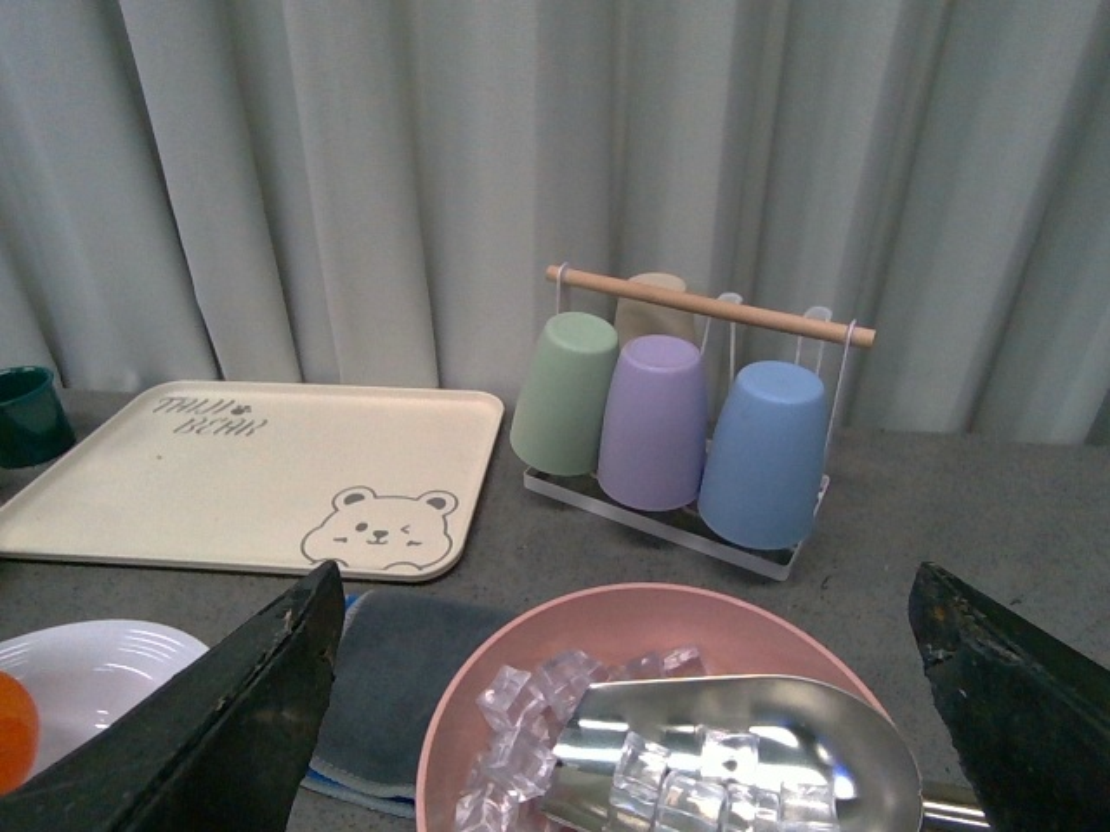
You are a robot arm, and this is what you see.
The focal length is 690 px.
**Question:** For a two-finger grasp, how wide is the cups?
**Answer:** 68 millimetres.

**Question:** How far away does the cups sit from the point where this was shot?
**Answer:** 456 millimetres.

**Question:** What is the length of the cups at its widest or tallest, whichever is longer?
**Answer:** 122 millimetres.

**Question:** How far away does the scoop sit from the point where this was shot?
**Answer:** 288 millimetres.

